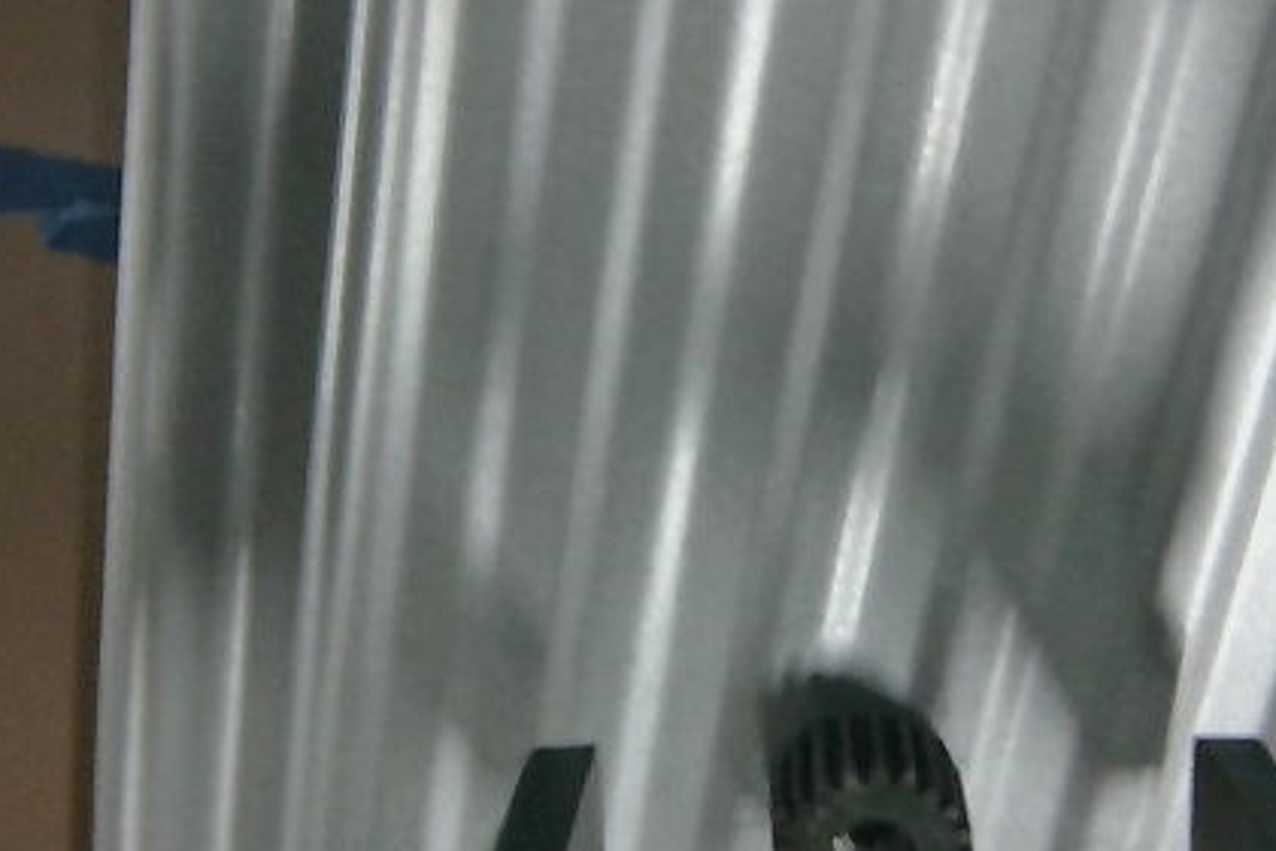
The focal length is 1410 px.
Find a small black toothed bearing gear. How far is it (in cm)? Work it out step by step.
Pixel: (865, 791)
Opposite edges: (774, 830), (966, 802)
Size in pixels = √((966 − 774)² + (830 − 802)²) = 194 px
True size ≈ 2.1 cm
Distance from the camera = focal length × true size / size in pixels = 1410 × 2.1 / 194 = 15.3 cm
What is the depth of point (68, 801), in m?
0.162
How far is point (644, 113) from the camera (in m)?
0.140
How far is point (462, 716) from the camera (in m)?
0.159
